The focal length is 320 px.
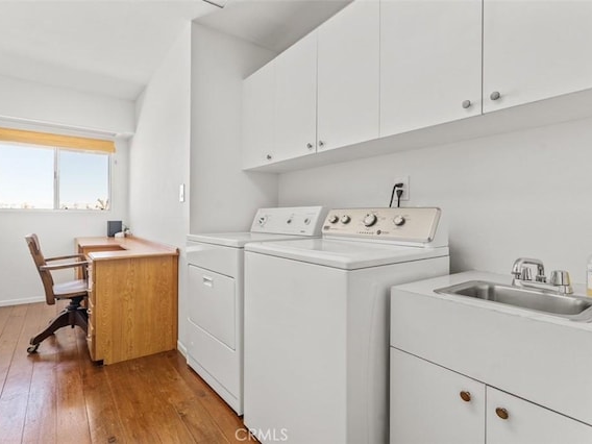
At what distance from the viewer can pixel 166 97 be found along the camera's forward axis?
278 centimetres

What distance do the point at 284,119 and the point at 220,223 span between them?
90cm

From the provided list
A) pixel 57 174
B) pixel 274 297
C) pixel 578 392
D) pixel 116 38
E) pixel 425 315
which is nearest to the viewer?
pixel 578 392

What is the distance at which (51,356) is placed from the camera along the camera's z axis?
2.31 m

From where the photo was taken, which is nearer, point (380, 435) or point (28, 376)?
point (380, 435)

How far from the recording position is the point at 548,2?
1.00 meters

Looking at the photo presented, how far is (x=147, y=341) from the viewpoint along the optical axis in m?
2.37

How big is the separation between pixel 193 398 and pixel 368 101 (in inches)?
73.2

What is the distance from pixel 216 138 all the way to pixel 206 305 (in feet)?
3.99

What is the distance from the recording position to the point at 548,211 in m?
1.31

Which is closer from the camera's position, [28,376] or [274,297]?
[274,297]

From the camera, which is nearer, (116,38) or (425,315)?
(425,315)

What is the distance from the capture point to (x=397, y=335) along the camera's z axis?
3.72 ft

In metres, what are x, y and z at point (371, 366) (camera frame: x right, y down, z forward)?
(0.26, 0.51, 1.14)

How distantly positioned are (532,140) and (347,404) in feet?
4.15

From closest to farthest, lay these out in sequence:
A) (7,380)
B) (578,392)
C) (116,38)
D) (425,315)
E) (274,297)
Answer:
(578,392) < (425,315) < (274,297) < (7,380) < (116,38)

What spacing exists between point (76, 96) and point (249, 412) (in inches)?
150

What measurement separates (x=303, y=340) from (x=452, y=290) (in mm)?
570

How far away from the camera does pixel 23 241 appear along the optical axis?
3.57 meters

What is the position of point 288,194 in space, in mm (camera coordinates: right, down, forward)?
(-67, -224, 2611)

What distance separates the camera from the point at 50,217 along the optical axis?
147 inches

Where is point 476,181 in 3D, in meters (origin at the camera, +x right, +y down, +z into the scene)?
(0.83, -0.19, 1.51)

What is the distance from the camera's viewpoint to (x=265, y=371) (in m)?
1.43
